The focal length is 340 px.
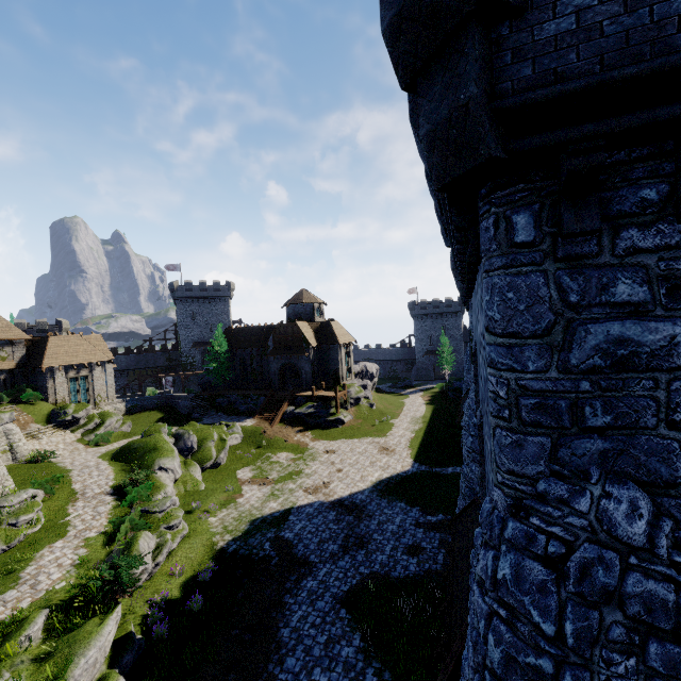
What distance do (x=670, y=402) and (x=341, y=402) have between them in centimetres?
4064

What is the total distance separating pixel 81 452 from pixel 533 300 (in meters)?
36.0

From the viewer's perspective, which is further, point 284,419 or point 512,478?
point 284,419

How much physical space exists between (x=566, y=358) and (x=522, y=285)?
93cm

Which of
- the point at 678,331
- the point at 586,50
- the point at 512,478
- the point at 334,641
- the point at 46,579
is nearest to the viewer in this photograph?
the point at 586,50

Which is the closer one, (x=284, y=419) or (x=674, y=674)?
(x=674, y=674)

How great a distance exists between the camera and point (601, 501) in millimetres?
3562

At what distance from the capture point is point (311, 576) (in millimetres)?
16969

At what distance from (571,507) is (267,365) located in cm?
4804

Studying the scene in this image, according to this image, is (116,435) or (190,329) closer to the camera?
(116,435)

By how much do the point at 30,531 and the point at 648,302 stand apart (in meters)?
26.0

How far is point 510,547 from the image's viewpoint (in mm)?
3980

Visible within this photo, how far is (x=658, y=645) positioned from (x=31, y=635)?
16.2 metres

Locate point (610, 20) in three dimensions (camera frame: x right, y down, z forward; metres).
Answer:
(2.47, -2.93, 3.12)

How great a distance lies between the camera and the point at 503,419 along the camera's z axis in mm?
4148

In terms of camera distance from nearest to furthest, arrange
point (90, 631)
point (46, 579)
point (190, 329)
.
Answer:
point (90, 631), point (46, 579), point (190, 329)

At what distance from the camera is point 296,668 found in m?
12.3

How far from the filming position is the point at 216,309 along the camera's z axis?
6762 centimetres

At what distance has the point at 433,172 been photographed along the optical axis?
13.6 ft

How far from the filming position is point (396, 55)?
4152 mm

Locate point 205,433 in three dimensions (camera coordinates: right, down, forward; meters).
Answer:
(-13.06, 9.03, 33.03)

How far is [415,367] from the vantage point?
74.4 m

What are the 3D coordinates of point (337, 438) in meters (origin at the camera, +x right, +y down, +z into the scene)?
(-0.29, 10.63, 36.78)
